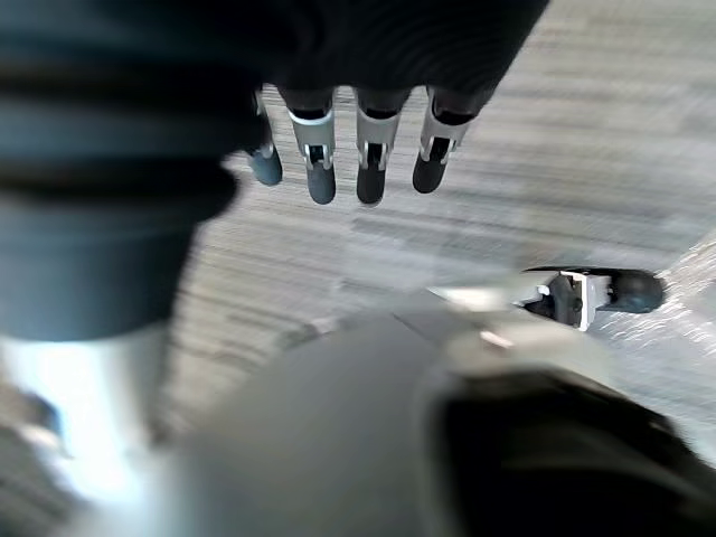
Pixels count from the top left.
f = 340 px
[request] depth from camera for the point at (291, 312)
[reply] Its depth is about 60.5 centimeters.
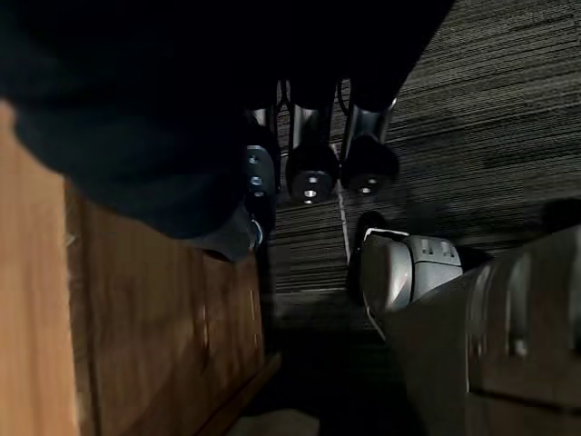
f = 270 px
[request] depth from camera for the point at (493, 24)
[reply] Its depth is about 50.5 centimeters.
